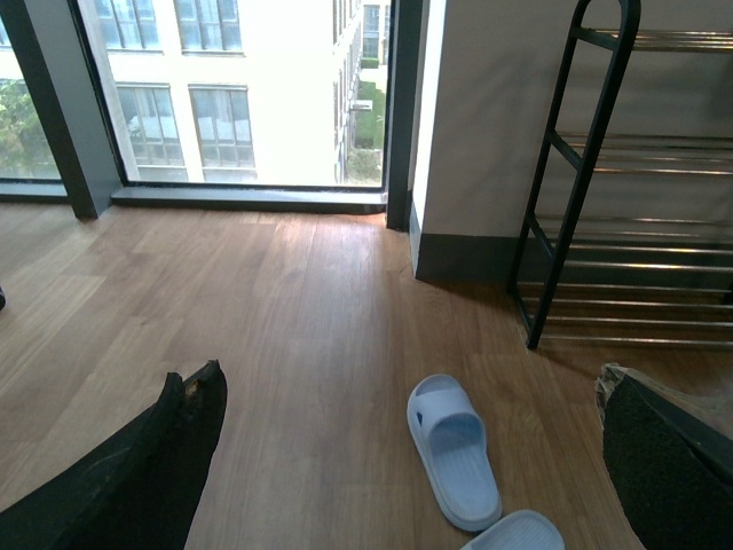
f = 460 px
the spot at pixel <96, 97> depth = 1253 mm
the spot at pixel <659, 469> z-depth = 79 mm
the spot at pixel <194, 246> camera distance = 1119 mm
the spot at pixel <306, 309> depth estimate = 900 mm
Distance (the spot at pixel <96, 97>, the spot at pixel <306, 309>) = 915 mm
the spot at pixel <111, 36> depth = 1233 mm
